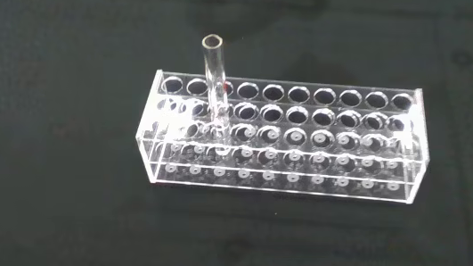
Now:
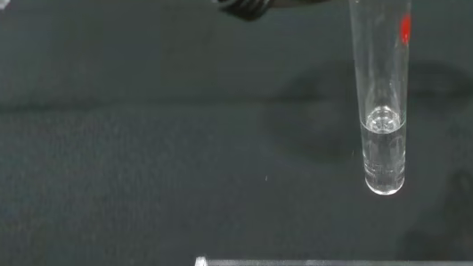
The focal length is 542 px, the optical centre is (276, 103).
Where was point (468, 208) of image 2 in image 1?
[304, 75]
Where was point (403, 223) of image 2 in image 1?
[264, 81]
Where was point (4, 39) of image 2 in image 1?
out of view
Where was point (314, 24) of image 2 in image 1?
out of view
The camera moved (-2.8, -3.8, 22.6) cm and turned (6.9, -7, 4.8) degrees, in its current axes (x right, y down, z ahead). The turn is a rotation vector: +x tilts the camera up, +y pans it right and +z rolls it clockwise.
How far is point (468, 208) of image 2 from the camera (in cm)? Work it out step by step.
In image 1: (304, 75)
Lens distortion: small
With the camera's turn undone = (304, 75) rotated by (-6.9, 7, -4.8) degrees = (371, 135)
Parallax in x = 371 - 468 = -97 px
Pixels from centre = 371 - 276 = 95 px
Depth = (focal length * move right - pixels from centre * move ahead) / parallax = (542 * (-2.8) - 95 * 22.6) / (-97) = (-1517.6 - 2147) / (-97) = -3664.6 / (-97) = 37.8 cm
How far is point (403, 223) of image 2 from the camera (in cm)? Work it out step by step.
In image 1: (264, 81)
Lens distortion: small
With the camera's turn undone = (264, 81) rotated by (-6.9, 7, -4.8) degrees = (331, 145)
Parallax in y = 145 - 223 = -78 px
Pixels from centre = 145 - 103 = 42 px
Depth = (focal length * move down - pixels from centre * move ahead) / parallax = (542 * (-3.8) - 42 * 22.6) / (-78) = (-2059.6 - 949.2) / (-78) = -3008.8 / (-78) = 38.6 cm
